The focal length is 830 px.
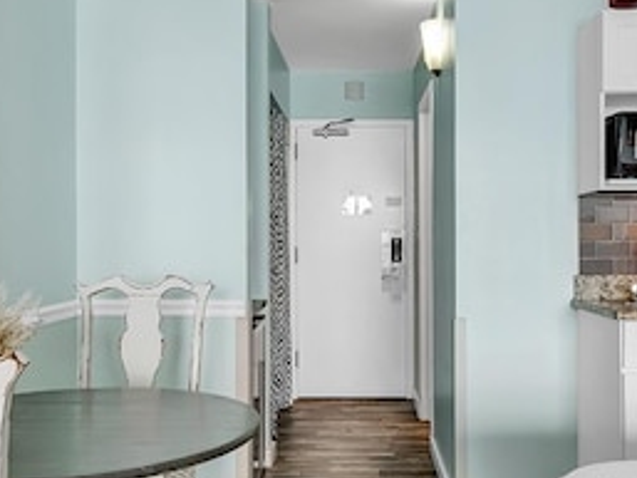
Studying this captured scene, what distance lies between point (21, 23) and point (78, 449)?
1.84 metres

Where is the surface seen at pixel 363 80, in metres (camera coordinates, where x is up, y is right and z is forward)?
(1.16, 0.33, 6.03)

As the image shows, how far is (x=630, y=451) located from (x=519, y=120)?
141 cm

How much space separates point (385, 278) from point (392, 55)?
5.23 ft

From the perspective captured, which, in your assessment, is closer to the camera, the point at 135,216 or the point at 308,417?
the point at 135,216

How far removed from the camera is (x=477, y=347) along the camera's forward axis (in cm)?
350

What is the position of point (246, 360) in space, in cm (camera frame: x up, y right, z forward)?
(-52, -30, 354)

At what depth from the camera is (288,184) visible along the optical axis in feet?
19.0

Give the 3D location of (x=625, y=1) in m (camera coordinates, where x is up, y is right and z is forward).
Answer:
(0.94, 1.22, 3.25)

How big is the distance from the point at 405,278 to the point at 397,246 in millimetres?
239

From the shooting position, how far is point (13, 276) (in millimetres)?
2896

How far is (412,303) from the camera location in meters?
5.92

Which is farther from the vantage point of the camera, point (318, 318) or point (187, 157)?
point (318, 318)

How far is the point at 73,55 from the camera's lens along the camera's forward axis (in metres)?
3.51

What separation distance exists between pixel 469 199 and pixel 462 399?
2.79 ft

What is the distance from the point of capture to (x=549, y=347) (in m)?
3.49

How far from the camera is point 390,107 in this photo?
6.01 metres

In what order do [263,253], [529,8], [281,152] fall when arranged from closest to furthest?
[529,8]
[263,253]
[281,152]

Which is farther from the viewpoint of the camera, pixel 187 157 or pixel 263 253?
pixel 263 253

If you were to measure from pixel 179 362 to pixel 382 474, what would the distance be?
4.24 feet

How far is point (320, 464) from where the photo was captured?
4.38 metres

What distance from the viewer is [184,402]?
2.19 metres

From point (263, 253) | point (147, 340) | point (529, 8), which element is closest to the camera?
point (147, 340)
